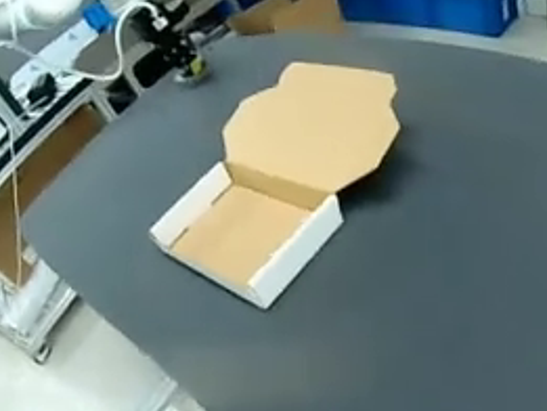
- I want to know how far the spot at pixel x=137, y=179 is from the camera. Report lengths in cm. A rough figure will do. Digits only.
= 75
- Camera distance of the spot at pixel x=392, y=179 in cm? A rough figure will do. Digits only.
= 53
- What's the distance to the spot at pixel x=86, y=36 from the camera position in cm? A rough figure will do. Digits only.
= 251
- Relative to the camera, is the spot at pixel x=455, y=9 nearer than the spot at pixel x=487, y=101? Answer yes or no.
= No.
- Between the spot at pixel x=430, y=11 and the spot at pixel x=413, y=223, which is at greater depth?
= spot at pixel x=430, y=11
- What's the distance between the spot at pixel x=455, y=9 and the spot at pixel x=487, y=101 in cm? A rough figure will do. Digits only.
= 205
